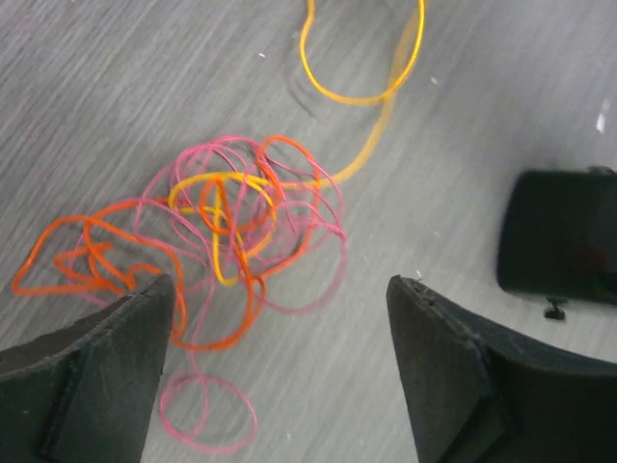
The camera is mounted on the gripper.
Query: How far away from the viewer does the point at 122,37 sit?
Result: The depth is 17.7 centimeters.
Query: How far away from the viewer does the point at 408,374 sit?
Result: The depth is 12.5 centimeters.
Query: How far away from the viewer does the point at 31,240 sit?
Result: The depth is 16.8 centimeters.
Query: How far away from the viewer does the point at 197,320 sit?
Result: The depth is 20.0 centimeters.
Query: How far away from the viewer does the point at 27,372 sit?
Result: The depth is 6.3 centimeters.
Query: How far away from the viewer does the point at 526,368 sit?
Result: The depth is 6.6 centimeters.
